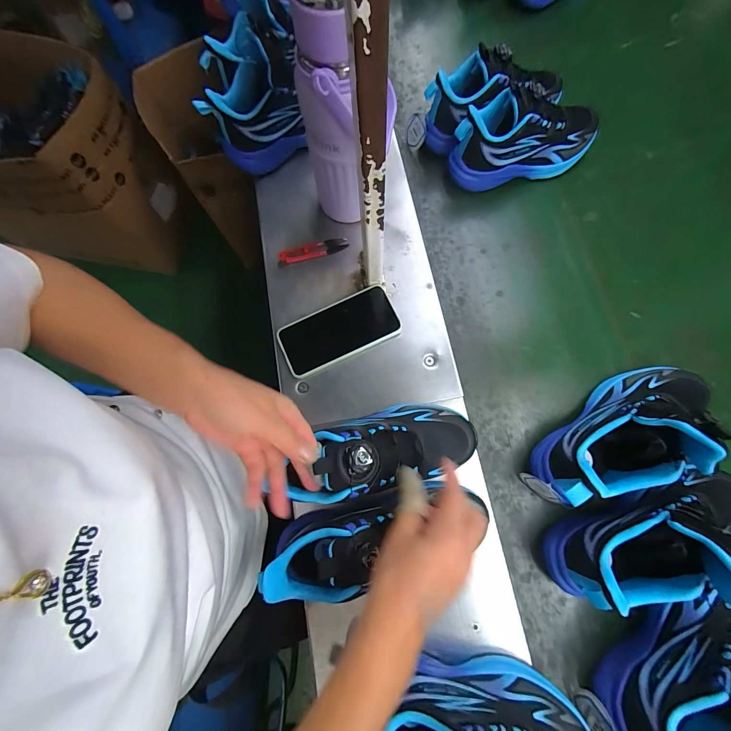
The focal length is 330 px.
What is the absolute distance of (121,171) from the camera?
1005 mm

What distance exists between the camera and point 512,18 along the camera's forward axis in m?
0.635

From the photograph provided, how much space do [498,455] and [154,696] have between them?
38.7 cm

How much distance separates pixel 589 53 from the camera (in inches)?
23.18

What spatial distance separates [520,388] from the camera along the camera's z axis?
454 millimetres

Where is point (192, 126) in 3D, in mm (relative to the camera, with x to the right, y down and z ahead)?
(-537, -743, 1027)

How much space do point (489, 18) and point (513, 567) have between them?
0.954 m

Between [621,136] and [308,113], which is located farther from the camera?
[621,136]

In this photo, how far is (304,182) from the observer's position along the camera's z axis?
53.2cm

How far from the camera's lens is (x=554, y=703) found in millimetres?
322

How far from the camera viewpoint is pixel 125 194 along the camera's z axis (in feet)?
3.522

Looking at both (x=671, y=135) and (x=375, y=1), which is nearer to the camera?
(x=375, y=1)

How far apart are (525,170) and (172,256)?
47.81 inches

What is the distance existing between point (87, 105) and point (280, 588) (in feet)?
4.146

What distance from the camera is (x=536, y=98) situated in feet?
1.434

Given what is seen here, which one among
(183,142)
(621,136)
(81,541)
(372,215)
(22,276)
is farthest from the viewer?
(183,142)

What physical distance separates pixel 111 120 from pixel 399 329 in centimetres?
108.7

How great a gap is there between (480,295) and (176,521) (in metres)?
0.451

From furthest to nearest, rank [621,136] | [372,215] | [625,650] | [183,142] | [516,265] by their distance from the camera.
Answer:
[183,142] > [621,136] > [516,265] > [625,650] > [372,215]

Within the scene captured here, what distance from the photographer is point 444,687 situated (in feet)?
1.029

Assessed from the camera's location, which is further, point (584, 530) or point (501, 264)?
point (501, 264)

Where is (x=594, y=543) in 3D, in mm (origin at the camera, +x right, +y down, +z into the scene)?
(237, 185, 343)

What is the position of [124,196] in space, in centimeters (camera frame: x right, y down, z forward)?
(-78.4, -55.1, 107.8)
